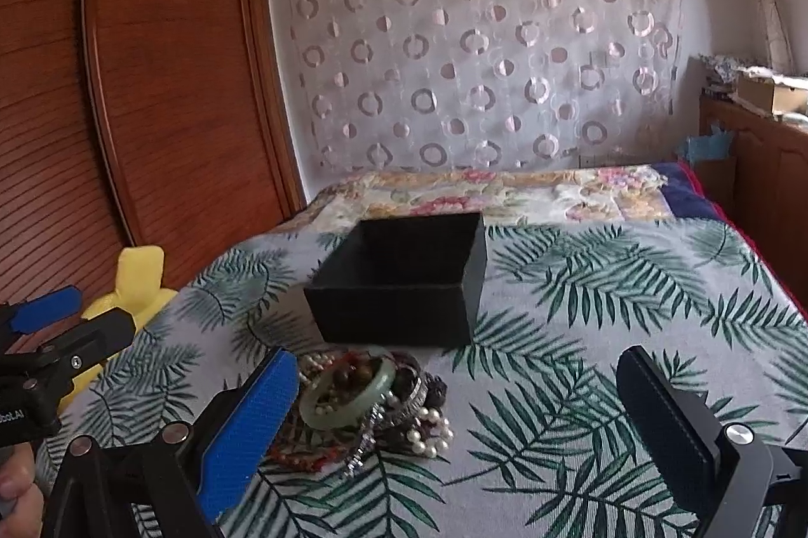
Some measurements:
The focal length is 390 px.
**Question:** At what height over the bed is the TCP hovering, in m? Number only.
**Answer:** 0.110

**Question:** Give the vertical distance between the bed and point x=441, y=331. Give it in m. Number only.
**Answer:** 0.018

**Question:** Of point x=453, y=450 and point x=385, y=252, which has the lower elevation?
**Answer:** point x=453, y=450

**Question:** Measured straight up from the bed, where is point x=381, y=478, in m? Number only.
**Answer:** 0.000

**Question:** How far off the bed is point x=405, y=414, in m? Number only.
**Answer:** 0.022

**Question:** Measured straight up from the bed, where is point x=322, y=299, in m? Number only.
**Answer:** 0.047

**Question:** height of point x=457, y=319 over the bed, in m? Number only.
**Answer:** 0.028

